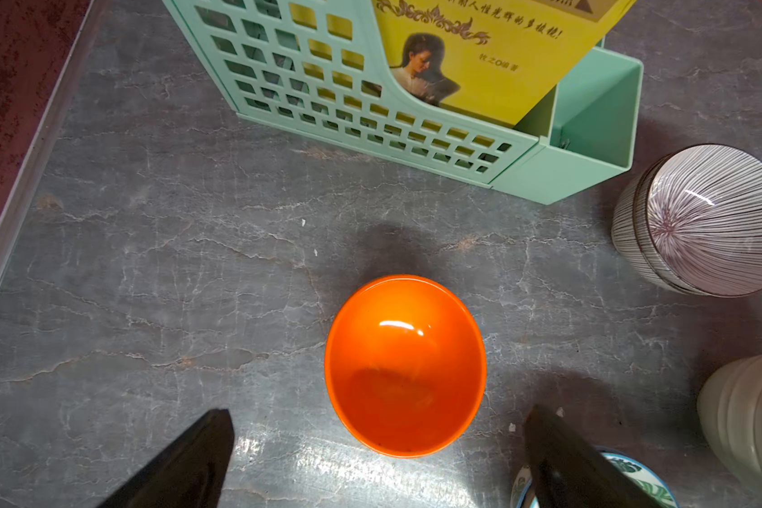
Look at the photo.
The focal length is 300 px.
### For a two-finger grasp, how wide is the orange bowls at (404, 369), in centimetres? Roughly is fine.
11 cm.

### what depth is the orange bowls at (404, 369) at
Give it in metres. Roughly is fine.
0.25 m.

